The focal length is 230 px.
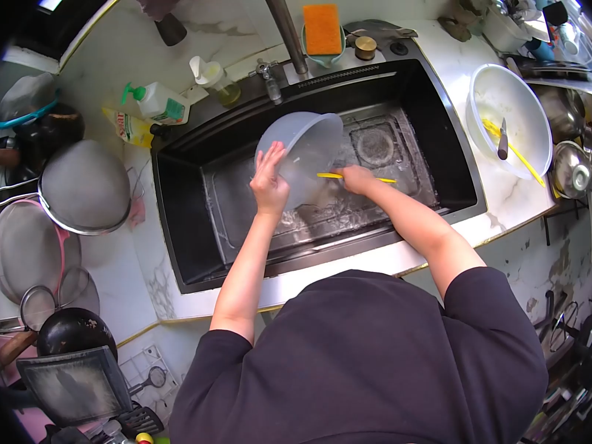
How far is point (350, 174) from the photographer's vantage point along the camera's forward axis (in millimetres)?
500

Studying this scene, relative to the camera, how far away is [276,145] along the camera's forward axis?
384 mm

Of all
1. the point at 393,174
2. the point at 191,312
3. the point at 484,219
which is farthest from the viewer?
the point at 393,174

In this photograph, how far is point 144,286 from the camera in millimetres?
552

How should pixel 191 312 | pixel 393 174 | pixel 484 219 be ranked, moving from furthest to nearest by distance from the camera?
pixel 393 174 > pixel 191 312 > pixel 484 219

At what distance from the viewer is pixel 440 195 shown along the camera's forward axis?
55.5 cm

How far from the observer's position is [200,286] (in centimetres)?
50.1

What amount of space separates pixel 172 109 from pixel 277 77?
0.842 ft

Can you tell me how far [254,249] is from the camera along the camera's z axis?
1.262ft

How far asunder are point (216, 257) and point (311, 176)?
1.253 feet

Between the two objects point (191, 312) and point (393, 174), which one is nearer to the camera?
point (191, 312)

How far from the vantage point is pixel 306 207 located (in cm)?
65.2

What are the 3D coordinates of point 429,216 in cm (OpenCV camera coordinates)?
(21.7, -0.9, 32.4)

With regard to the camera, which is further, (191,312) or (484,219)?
(191,312)

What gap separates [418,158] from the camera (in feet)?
1.885

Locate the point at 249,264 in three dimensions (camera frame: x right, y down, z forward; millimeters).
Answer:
(-81, 73, 378)

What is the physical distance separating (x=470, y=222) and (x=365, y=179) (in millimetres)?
249

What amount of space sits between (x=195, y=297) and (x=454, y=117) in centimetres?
74.0

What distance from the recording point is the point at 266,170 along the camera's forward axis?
36.8 cm

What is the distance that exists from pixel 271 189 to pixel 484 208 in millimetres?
445

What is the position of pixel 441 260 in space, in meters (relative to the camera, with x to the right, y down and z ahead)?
(0.213, 0.056, 0.279)

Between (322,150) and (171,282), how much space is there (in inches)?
20.97
